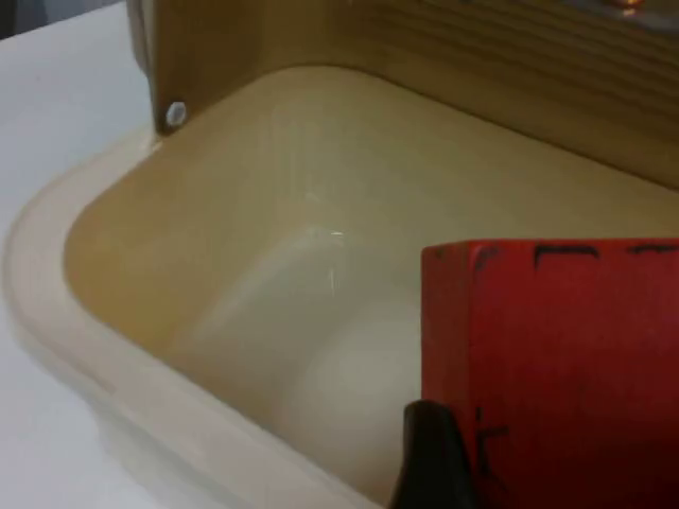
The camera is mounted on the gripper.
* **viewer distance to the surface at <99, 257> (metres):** 0.286
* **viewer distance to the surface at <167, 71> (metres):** 0.286
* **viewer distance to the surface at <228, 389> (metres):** 0.365
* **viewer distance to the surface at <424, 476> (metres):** 0.086
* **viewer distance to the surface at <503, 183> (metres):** 0.365
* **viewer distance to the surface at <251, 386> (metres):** 0.368
